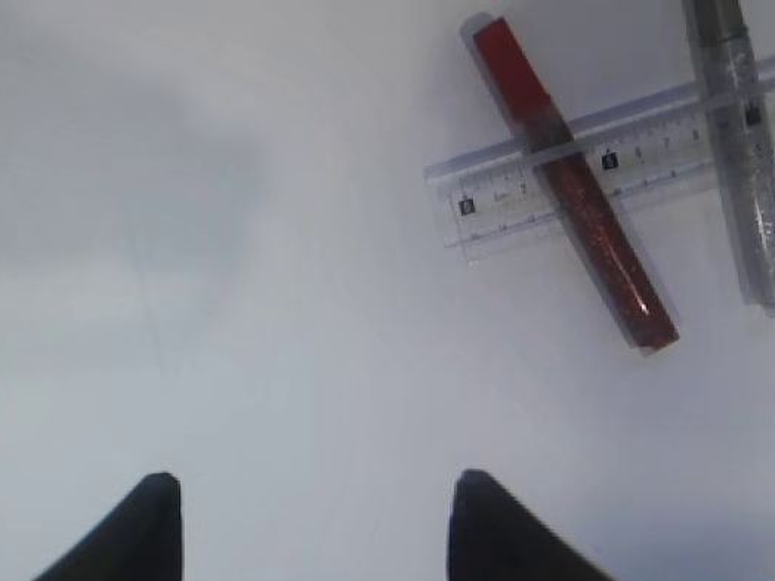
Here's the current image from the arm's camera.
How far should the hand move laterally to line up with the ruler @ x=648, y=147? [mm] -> 115 mm right
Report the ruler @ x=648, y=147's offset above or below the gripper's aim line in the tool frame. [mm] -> 41 mm up
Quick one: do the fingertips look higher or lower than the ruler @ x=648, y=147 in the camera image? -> lower
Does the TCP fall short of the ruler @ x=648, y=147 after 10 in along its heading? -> no
